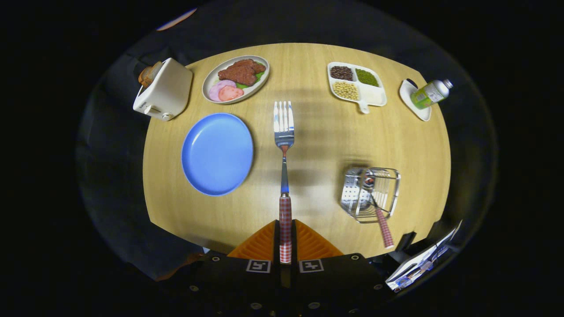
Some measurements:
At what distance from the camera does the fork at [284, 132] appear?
Its depth is about 0.155 meters.
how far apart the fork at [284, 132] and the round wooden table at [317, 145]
Around 0.158 meters, point to point.
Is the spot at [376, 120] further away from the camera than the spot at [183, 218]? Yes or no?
no
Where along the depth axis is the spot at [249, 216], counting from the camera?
Depth: 0.310 meters.
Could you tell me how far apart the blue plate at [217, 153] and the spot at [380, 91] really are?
Somewhere around 0.460 meters.
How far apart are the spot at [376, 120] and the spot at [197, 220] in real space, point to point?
roughly 0.566 meters
